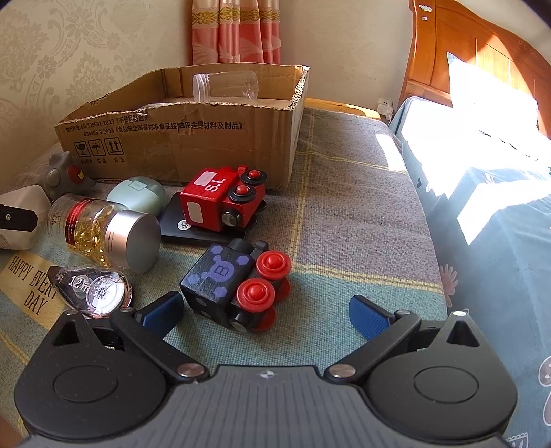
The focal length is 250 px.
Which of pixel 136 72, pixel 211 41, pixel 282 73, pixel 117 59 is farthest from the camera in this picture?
pixel 211 41

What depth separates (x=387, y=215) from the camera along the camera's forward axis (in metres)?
0.208

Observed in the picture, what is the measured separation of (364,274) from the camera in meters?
0.168

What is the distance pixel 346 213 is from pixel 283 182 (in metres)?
0.058

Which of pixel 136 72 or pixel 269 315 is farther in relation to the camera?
pixel 136 72

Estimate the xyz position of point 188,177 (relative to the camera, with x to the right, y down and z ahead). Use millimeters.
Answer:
(-70, -52, 218)

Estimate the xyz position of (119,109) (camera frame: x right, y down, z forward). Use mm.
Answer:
(-206, -178, 285)

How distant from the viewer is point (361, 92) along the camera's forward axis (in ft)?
3.932

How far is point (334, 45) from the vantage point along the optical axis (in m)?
1.031

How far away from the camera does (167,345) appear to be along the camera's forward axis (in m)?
0.067

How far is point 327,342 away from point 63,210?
0.198 meters

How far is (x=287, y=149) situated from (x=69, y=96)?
18.45 inches

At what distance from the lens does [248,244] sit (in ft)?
0.494

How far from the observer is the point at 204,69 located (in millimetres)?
349

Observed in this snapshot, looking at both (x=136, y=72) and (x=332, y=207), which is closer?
(x=332, y=207)

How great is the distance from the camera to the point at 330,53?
1071mm

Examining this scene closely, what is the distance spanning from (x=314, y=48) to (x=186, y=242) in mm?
1359

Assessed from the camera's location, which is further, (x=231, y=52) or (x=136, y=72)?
(x=231, y=52)

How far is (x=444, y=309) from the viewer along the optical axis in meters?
0.148

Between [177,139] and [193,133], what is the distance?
0.016 m

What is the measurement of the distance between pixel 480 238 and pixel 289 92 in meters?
0.525

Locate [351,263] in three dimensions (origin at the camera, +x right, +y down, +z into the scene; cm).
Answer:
(6.0, 1.9, 17.4)

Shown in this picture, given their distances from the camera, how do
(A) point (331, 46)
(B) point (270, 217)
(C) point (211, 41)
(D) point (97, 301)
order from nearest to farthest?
(D) point (97, 301), (B) point (270, 217), (C) point (211, 41), (A) point (331, 46)
